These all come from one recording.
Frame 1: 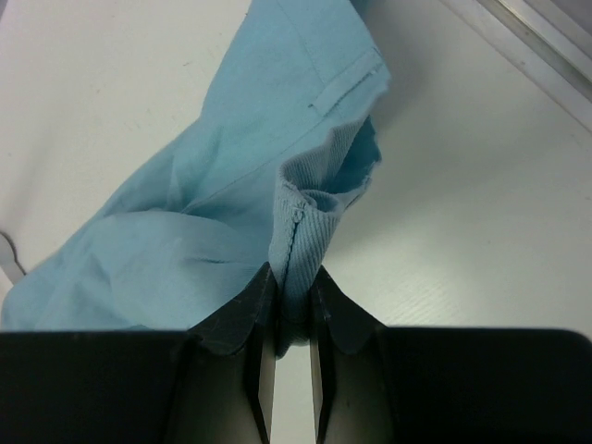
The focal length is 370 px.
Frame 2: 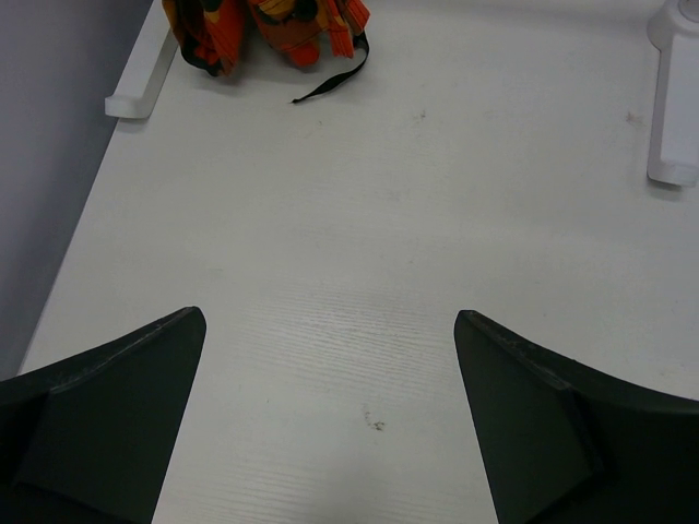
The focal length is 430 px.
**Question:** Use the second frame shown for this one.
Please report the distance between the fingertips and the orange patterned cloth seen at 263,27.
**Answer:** 0.315 m.

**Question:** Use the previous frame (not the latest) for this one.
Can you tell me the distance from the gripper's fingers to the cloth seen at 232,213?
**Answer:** 0.180 m.

